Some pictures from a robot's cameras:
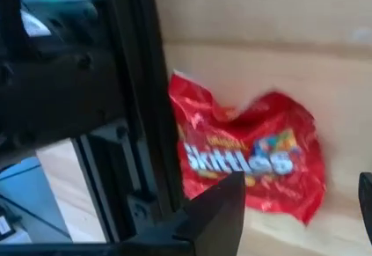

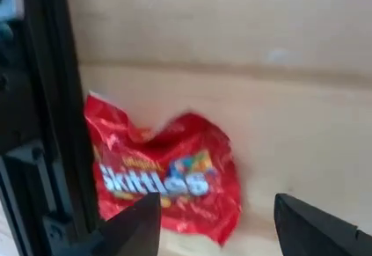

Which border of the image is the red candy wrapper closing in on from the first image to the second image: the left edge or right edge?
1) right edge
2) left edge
2)

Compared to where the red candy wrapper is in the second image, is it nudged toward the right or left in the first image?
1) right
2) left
1)

